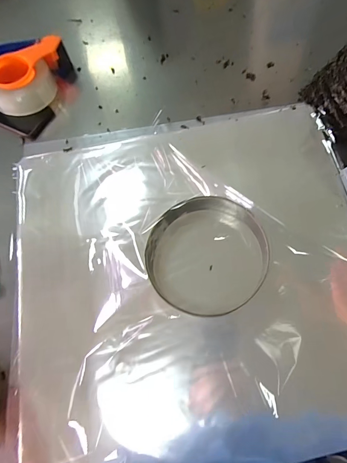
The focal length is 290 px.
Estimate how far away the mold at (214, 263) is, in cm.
44.2
